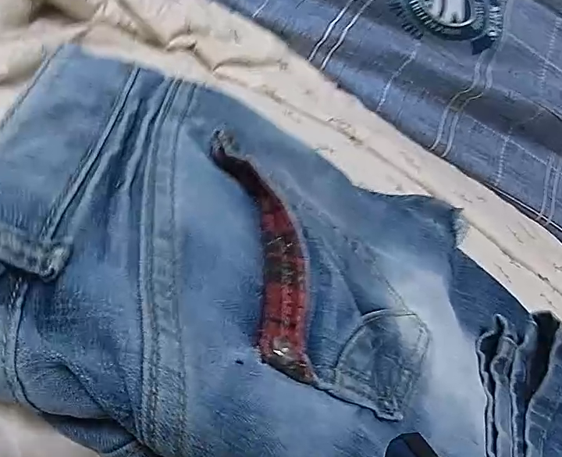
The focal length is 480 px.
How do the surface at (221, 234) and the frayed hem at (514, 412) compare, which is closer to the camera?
the surface at (221, 234)
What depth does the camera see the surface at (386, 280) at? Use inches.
9.4 in
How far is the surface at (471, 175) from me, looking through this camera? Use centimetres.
50.0 cm
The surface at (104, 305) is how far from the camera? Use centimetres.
12.5 cm
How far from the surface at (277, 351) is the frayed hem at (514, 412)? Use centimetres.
17.5 cm
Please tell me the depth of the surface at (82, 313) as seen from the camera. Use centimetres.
12.1 cm
